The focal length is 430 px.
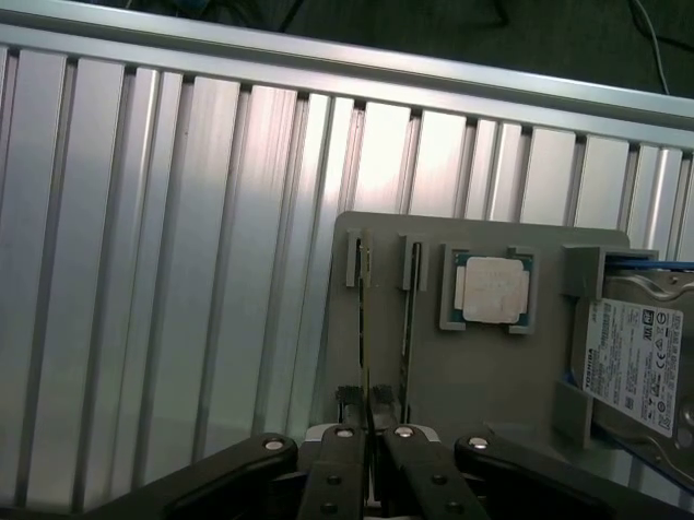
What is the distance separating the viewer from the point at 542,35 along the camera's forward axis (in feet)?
3.73

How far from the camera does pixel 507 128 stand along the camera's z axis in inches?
11.94

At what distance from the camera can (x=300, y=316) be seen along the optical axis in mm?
299

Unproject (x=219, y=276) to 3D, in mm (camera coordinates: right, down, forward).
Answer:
(-88, 12, 297)

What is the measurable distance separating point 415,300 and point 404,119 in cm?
12.6

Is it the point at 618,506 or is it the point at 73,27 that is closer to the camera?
the point at 618,506

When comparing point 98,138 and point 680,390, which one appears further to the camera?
point 98,138

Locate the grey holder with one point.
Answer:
[489,370]

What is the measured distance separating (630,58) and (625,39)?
5.1 centimetres

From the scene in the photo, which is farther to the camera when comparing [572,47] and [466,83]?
[572,47]

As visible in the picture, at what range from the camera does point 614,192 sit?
306 millimetres

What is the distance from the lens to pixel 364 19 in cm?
111.6

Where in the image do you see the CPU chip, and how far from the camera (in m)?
[491, 288], 0.283 m

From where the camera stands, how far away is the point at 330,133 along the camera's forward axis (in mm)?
300

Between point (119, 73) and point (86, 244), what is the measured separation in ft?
0.39

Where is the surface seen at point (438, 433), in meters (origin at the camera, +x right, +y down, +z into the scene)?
(0.063, 0.119, 0.293)

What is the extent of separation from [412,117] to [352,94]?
4.5cm

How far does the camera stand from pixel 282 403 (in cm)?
29.8

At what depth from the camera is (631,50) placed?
115.3cm
